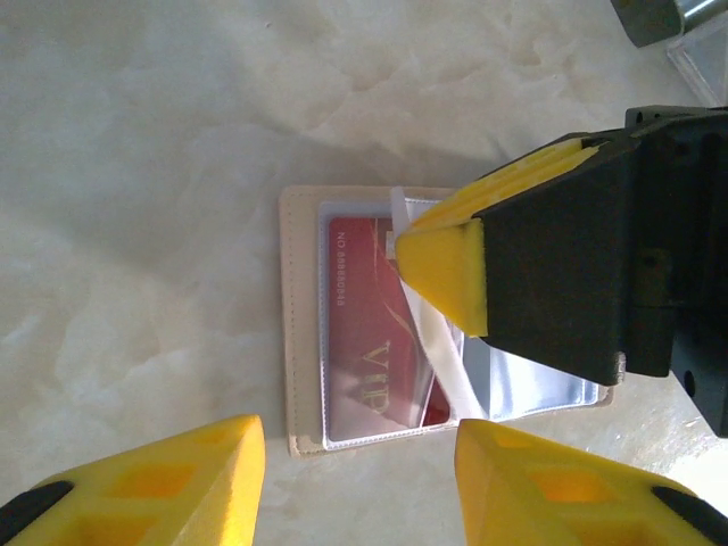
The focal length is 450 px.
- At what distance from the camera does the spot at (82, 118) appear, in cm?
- 14 cm.
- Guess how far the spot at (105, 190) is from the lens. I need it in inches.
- 6 in.
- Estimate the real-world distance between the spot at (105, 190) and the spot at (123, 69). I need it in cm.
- 4 cm.
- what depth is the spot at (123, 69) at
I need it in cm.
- 15 cm.
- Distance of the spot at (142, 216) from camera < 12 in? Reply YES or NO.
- YES.
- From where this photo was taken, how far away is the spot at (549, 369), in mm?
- 202 mm.
